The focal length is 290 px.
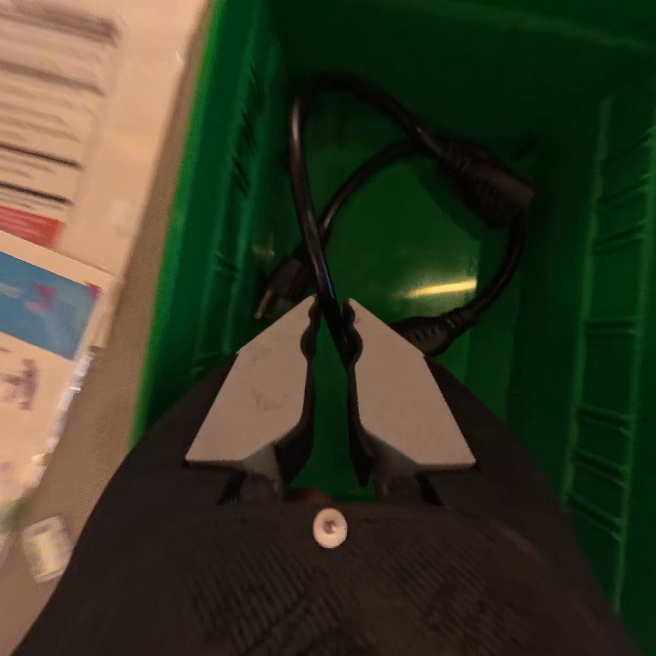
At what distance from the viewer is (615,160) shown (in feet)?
0.498

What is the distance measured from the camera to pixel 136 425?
105mm

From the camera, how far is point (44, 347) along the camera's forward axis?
0.668 ft

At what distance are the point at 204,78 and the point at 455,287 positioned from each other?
18.2 centimetres

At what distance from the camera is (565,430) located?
0.520 ft

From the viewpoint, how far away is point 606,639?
0.041m

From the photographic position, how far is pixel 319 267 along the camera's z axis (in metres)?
0.133

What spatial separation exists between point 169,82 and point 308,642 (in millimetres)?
303

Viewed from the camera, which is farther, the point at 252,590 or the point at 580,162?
the point at 580,162

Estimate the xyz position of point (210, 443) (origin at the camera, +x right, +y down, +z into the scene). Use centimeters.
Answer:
(-2.7, 2.7, 6.9)

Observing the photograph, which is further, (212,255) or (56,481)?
(56,481)

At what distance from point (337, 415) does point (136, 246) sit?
7.35 inches

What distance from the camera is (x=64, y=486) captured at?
20.0 cm

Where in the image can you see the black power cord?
(324, 280)

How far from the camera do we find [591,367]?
0.150 metres

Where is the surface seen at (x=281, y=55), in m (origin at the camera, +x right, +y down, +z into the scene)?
(-0.026, -0.158, 0.167)

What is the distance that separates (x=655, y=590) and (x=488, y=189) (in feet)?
0.685

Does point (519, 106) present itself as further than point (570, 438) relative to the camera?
Yes
